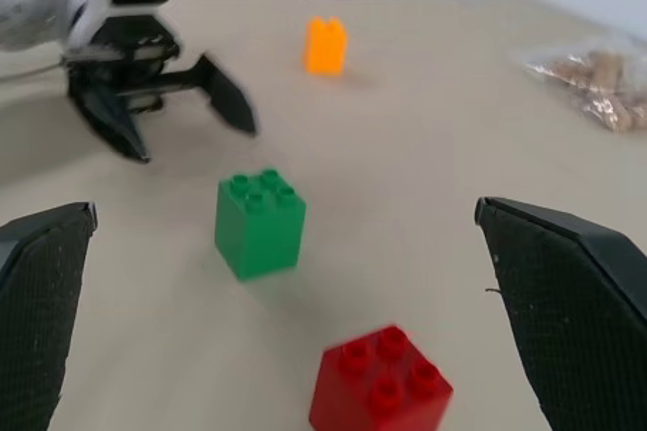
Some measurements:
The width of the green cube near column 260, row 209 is 43 millimetres.
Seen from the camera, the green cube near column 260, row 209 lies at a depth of 252 millimetres.
